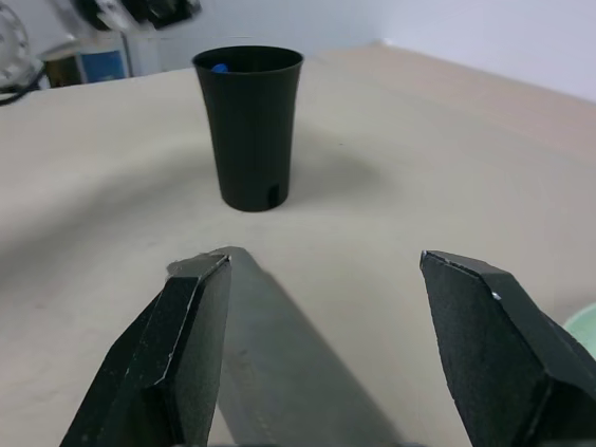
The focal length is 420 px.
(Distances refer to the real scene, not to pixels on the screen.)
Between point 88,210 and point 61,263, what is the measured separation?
65 millimetres

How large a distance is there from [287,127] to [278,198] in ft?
0.190

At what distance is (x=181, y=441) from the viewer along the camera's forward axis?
0.211 feet

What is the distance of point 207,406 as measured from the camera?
0.250 ft

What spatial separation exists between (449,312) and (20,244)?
31.3 cm

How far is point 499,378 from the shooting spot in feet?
0.230

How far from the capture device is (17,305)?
9.65 inches

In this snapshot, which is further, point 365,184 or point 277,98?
point 365,184

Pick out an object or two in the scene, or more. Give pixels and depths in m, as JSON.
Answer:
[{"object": "cup", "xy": [249, 128], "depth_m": 0.291}, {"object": "case", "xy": [294, 383], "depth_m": 0.202}]

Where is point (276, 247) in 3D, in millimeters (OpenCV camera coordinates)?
(-16, 18, 296)

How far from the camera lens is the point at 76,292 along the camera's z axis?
10.06 inches

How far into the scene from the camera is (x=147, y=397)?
0.059 meters

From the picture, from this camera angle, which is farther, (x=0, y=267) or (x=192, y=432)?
(x=0, y=267)

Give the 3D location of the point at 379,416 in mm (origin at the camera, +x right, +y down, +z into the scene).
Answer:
(37, 88, 190)

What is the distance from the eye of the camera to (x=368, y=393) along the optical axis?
20.0 cm

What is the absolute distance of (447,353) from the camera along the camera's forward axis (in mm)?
89

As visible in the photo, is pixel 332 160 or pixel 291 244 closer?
pixel 291 244

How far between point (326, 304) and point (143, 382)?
0.196 meters
